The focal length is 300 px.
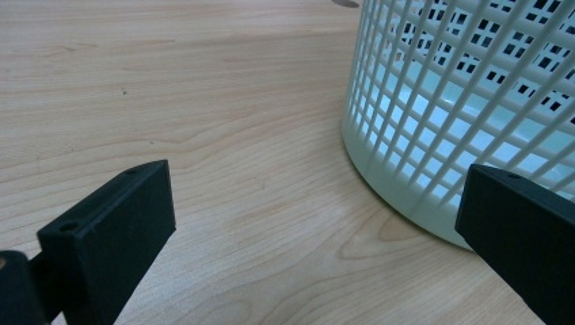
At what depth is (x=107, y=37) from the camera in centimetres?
29.3

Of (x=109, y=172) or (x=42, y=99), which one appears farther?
(x=42, y=99)

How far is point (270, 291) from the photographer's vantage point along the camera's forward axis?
0.465 ft

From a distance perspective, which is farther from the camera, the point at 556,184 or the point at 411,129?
the point at 411,129

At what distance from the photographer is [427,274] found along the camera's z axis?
0.160 metres

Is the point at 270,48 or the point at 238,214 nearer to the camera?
the point at 238,214

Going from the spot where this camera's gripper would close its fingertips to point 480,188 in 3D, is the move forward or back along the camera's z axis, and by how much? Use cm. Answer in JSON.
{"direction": "back", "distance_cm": 3.1}

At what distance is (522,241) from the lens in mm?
70

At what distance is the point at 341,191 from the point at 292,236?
0.161 ft

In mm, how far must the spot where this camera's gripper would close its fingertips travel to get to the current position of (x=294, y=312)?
67

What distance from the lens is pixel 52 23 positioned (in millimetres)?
298

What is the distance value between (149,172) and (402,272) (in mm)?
139

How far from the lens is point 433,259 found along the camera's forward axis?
167mm

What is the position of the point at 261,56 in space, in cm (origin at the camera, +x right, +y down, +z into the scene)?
(-2.8, -11.4, 31.3)

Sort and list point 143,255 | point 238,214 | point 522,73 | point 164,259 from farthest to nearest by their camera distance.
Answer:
point 238,214, point 164,259, point 522,73, point 143,255

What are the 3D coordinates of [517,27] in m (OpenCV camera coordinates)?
(0.078, -0.046, 0.100)

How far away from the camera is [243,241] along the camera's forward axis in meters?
0.158

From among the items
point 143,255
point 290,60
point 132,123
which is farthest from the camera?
point 290,60

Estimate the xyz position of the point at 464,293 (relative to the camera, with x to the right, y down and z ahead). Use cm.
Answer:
(9.4, 6.9, 15.5)

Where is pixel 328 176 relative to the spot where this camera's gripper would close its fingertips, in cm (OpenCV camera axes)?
(1.9, 0.2, 8.8)

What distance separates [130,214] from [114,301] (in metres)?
0.019

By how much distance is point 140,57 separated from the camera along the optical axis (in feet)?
0.902

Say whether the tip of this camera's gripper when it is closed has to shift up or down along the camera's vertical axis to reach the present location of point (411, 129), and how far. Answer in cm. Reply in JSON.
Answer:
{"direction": "up", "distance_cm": 2.5}

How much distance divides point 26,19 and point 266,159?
0.300m

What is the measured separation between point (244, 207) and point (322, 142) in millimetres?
85

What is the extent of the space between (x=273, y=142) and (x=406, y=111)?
10.1cm

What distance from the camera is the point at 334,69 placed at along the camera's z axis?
1.036ft
